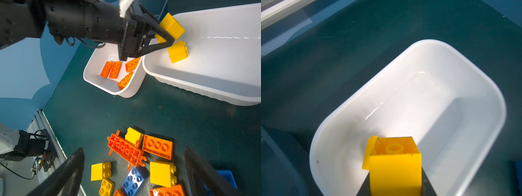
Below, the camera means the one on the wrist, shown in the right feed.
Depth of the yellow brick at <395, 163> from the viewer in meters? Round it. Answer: 0.06
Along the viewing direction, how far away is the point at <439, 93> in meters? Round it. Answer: 0.22
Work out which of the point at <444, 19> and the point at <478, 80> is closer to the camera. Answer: point at <478, 80>
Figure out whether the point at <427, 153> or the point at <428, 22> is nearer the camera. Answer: point at <427, 153>
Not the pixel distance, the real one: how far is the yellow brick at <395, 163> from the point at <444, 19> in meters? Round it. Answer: 0.34
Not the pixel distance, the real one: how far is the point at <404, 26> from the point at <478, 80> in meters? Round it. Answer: 0.20
